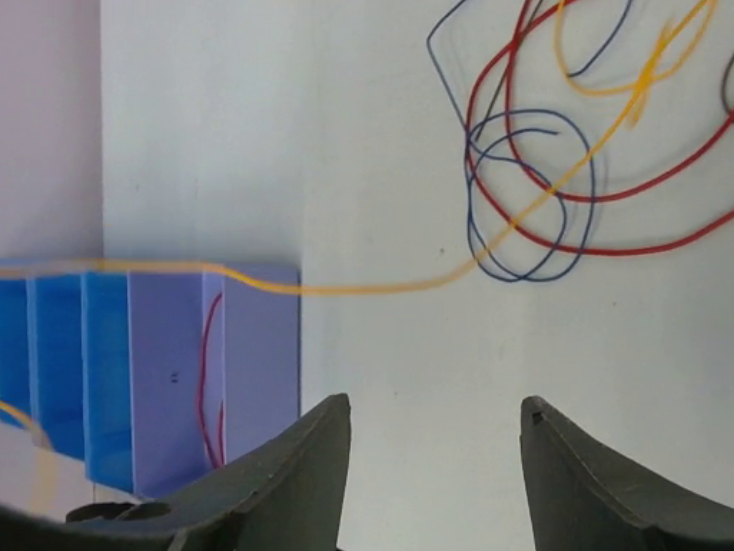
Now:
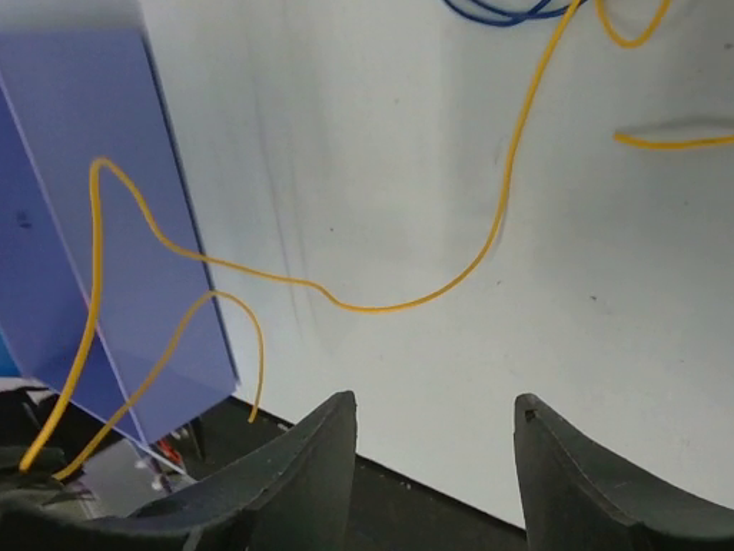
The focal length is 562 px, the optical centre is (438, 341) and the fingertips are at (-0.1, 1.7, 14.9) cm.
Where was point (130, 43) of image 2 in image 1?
[292, 275]
